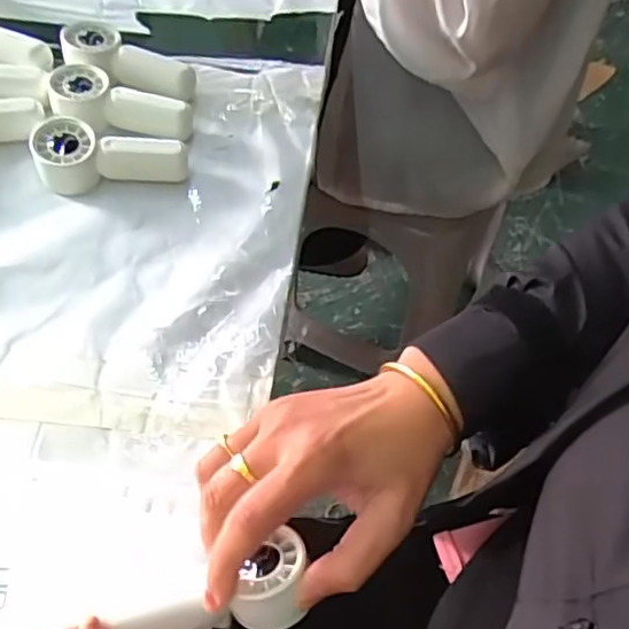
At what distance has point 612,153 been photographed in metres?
1.613

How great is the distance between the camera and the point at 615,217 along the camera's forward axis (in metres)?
0.385

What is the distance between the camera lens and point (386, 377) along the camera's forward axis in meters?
0.365

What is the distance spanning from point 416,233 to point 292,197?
469mm

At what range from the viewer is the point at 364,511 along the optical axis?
315 millimetres

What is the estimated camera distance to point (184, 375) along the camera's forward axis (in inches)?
17.02

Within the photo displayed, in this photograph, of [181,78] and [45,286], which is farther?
[181,78]

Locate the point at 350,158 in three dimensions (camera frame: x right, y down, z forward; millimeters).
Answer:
(45, -191, 874)

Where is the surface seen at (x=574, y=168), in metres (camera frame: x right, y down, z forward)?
(0.590, -0.323, 1.590)

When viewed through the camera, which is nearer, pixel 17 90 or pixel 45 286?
pixel 45 286

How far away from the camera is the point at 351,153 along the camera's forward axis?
34.25 inches

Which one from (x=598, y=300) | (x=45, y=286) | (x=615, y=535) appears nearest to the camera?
(x=615, y=535)

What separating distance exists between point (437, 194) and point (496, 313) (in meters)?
0.488

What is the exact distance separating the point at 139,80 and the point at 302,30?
18.4 cm

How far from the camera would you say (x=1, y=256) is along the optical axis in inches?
18.69

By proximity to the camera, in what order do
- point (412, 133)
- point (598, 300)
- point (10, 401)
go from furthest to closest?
1. point (412, 133)
2. point (10, 401)
3. point (598, 300)

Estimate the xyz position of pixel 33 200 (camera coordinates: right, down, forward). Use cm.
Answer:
(-21.4, -8.5, 51.8)

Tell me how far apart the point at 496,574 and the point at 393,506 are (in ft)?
0.264

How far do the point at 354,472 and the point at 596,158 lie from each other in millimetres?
1495

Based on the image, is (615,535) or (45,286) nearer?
(615,535)

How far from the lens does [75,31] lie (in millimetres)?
575

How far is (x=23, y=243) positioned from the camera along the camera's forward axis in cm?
48.4

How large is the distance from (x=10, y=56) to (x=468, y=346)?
0.453 meters
